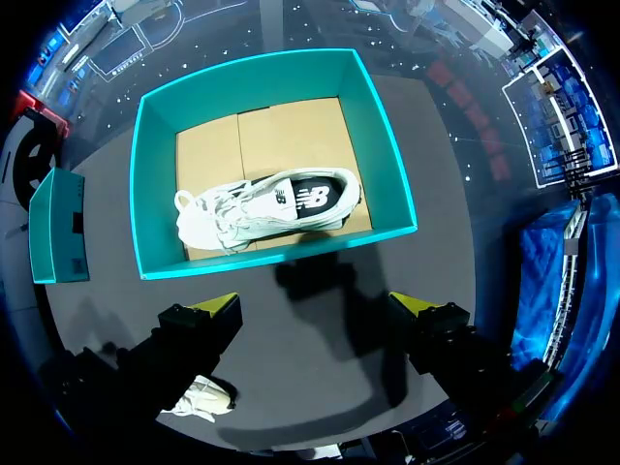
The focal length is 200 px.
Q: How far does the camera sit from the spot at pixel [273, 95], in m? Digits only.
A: 0.328
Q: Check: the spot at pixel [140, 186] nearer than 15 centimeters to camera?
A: no
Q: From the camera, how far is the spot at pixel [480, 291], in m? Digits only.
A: 1.018
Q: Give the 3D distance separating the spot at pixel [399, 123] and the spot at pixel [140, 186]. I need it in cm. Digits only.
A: 51.2
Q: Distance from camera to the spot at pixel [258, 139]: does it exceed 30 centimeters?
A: yes
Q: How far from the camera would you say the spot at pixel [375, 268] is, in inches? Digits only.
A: 14.5
